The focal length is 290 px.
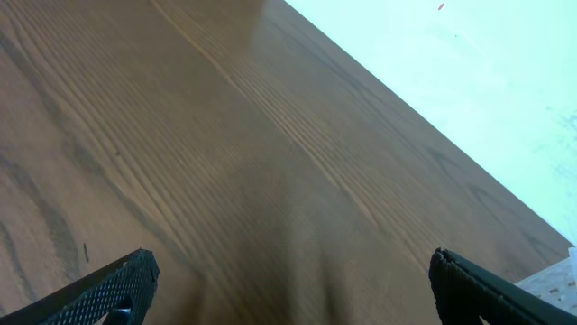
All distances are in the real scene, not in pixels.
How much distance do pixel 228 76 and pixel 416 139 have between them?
33.8cm

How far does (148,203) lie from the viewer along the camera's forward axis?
0.23m

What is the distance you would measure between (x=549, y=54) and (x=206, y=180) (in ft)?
1.79

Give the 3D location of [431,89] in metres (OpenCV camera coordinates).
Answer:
(0.276, -0.143, 0.570)

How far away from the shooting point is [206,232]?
0.779 feet

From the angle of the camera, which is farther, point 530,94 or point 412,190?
point 530,94

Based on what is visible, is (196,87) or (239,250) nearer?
(239,250)

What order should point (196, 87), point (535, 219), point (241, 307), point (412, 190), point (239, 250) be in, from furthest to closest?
point (535, 219) → point (412, 190) → point (196, 87) → point (239, 250) → point (241, 307)

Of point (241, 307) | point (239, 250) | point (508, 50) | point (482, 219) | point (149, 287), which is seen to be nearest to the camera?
point (149, 287)

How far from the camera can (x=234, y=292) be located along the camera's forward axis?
0.712ft

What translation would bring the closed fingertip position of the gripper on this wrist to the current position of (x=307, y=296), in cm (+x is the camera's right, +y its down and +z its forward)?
(1.5, 7.6, 14.5)

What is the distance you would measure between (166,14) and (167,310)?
1.295ft

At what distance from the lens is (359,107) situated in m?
0.49

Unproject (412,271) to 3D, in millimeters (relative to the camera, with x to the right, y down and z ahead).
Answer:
(129, 115, 308)

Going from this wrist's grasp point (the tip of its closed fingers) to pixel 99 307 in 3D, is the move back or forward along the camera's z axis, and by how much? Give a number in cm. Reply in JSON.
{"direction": "back", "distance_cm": 2.4}

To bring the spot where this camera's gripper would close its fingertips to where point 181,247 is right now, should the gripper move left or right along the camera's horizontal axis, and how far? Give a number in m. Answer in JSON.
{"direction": "left", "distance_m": 0.081}

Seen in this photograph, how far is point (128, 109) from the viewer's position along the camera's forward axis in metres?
0.28

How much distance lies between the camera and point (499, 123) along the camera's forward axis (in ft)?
1.72

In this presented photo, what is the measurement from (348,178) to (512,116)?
36.5cm

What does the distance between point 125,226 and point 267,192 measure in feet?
0.41

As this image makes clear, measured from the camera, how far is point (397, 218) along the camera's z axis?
35.4 cm

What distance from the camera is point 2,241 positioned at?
0.581 feet

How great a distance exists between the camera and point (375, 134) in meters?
0.46

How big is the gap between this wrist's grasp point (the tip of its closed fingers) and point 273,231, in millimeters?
173

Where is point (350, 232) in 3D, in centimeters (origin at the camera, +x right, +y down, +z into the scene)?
(6.2, 7.3, 30.6)

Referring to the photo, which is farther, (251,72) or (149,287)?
(251,72)

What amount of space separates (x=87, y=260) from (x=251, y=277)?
0.11 meters
